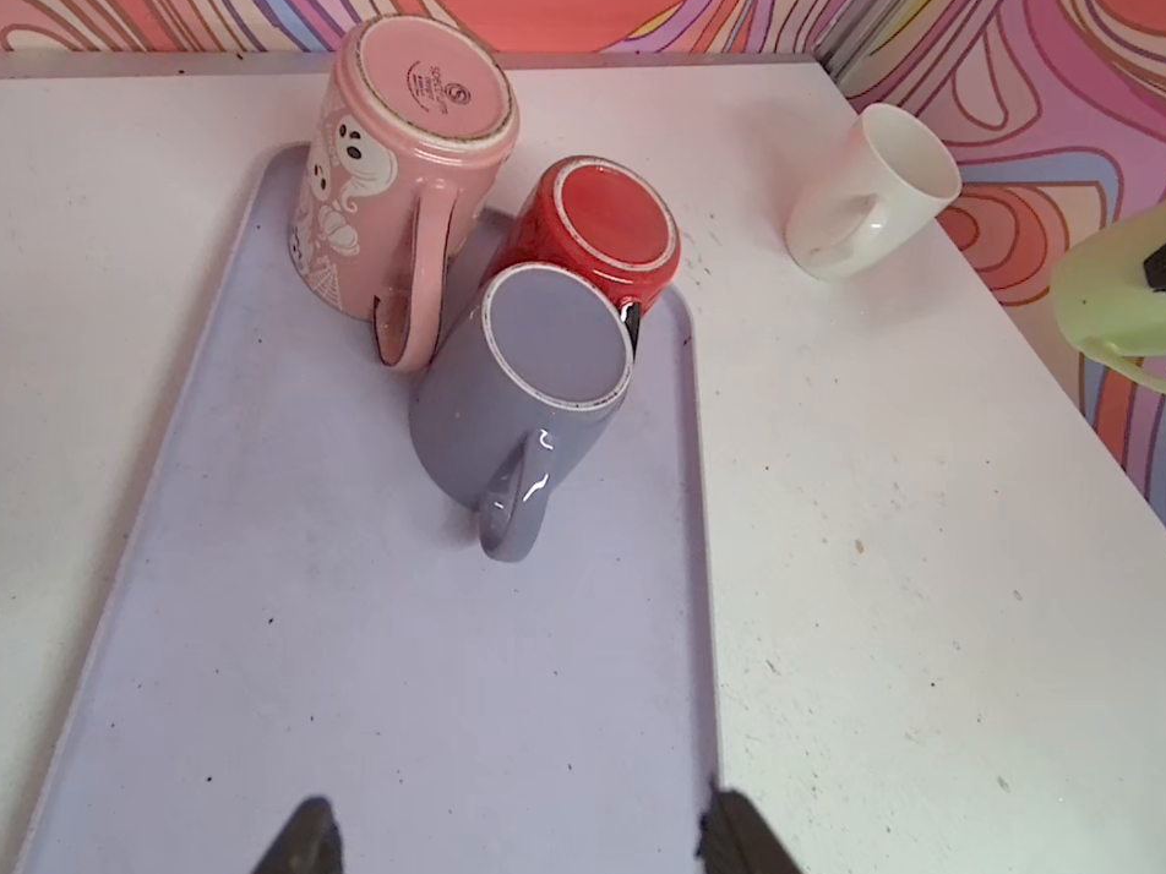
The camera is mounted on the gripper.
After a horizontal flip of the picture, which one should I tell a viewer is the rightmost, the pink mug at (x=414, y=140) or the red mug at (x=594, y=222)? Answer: The pink mug
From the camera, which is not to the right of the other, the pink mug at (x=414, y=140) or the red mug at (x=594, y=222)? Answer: The pink mug
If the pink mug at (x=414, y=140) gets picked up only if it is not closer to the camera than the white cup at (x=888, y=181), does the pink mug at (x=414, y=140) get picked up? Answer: No
